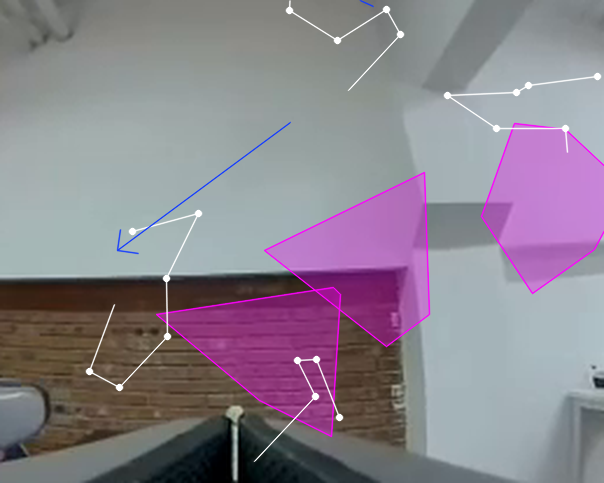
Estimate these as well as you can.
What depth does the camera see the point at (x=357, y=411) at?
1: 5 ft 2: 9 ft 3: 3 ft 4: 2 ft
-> 1
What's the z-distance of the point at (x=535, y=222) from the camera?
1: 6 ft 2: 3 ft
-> 1
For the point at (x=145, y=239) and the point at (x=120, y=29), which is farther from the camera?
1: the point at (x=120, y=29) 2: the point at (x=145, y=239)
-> 1
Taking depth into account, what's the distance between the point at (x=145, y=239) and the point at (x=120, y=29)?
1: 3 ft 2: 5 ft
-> 2
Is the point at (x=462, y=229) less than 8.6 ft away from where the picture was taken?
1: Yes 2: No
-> 1
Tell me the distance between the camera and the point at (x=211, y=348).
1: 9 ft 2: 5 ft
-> 2
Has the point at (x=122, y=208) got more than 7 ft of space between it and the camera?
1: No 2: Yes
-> 1
